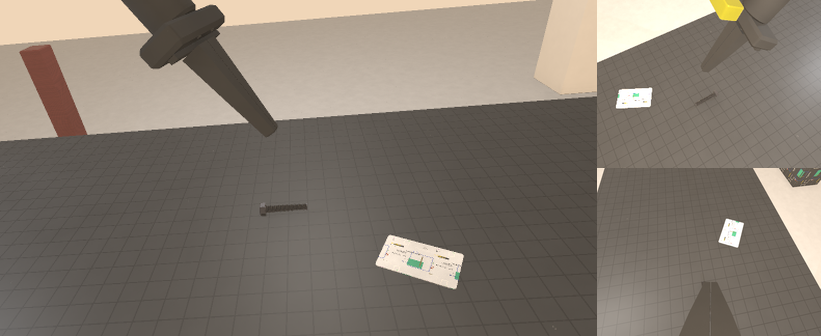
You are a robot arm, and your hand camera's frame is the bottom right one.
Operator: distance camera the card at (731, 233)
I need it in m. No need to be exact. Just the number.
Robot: 0.34
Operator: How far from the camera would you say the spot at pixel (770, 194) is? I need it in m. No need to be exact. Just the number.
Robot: 1.36
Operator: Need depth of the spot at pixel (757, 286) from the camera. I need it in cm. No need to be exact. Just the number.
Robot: 28
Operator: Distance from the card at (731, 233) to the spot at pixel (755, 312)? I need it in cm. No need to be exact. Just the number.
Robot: 20
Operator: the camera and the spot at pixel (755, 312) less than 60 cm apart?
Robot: Yep.
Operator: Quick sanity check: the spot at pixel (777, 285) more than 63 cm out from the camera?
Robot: Nope.
